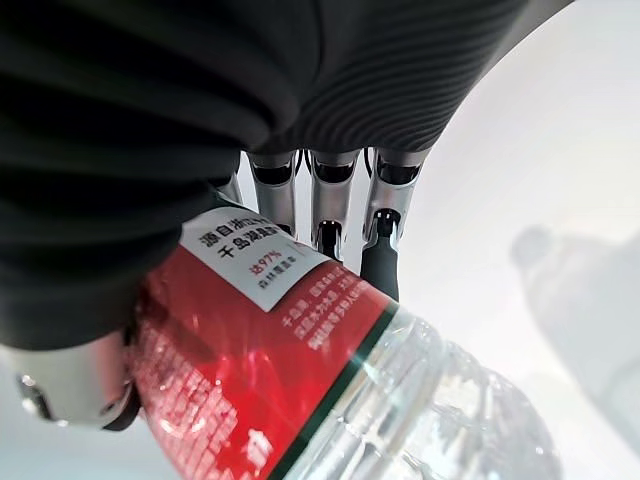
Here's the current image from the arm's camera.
1. Which of these two is further from the camera: point (354, 323), point (596, 373)?
point (596, 373)
2. the depth at point (139, 305)?
about 7.0 cm
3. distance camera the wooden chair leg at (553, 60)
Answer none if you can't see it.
none
